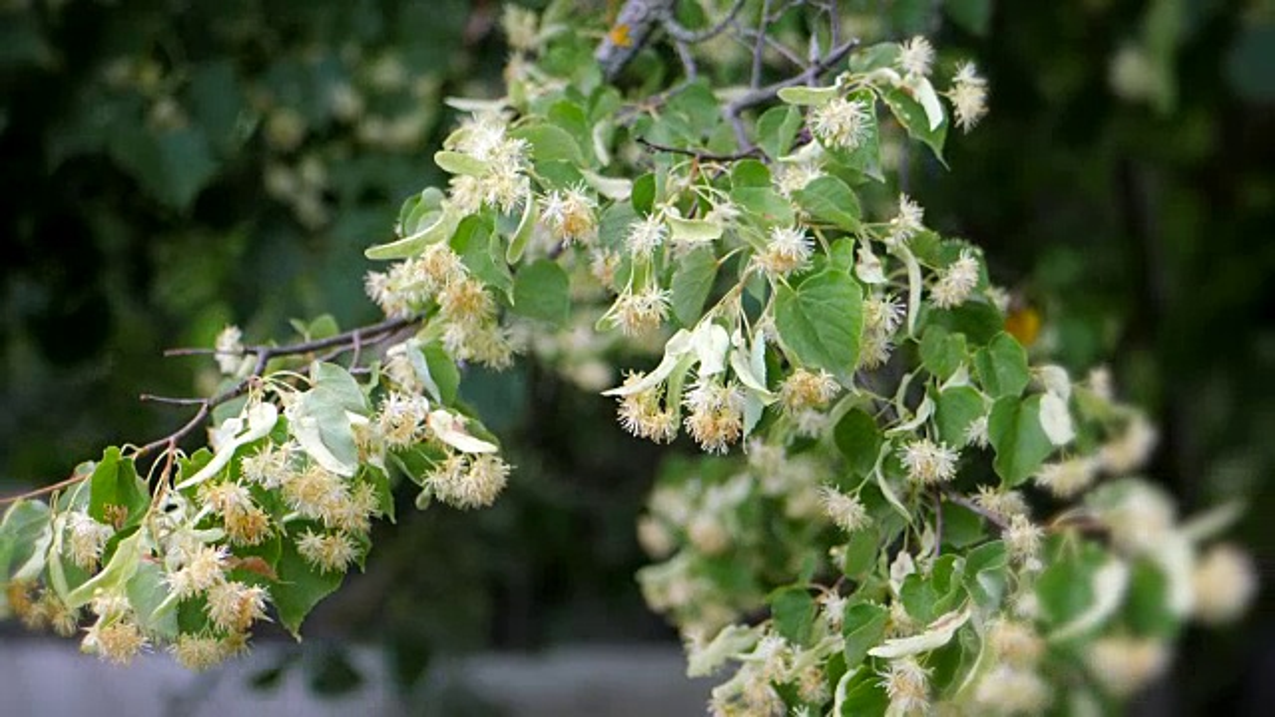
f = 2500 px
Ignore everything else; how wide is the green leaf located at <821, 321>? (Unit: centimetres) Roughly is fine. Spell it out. Five centimetres
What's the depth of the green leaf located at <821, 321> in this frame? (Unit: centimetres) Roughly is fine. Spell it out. One hundred eleven centimetres
